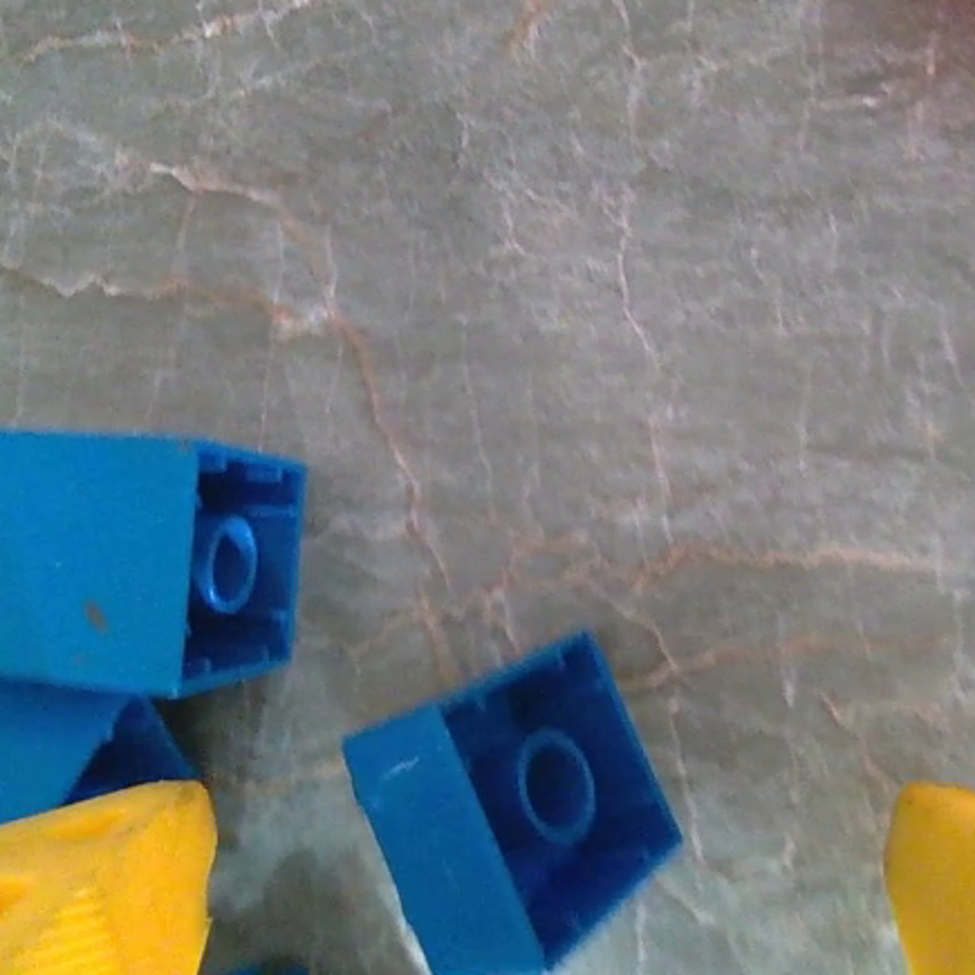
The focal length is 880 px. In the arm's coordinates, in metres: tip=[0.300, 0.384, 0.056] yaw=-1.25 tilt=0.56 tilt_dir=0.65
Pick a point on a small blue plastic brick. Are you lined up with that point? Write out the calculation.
Small blue plastic brick: at (512, 801)
Spot straight below the gripper: (579, 787)
Offset right in the image: about -0.006 m
Offset up in the image: about 0.001 m
Image right, in the arm's axes = (cos(yaw), sin(yaw)) = (cos(-1.25), sin(-1.25)) = (0.315, -0.949)
Image up, in the arm's axes = (-sin(yaw), cos(yaw)) = (0.949, 0.315)
Move = offset right * image right + offset up * image up = -0.006 * (0.315, -0.949) + 0.001 * (0.949, 0.315) = (-0.001, 0.006) m
New position = tip + move = (0.300, 0.384) + (-0.001, 0.006) = (0.299, 0.390) m
Distance to move = sqrt((-0.001)^2 + 0.006^2) = 0.006 m
Lined up (within 0.02 m)? 0.006 < 0.02, so yes
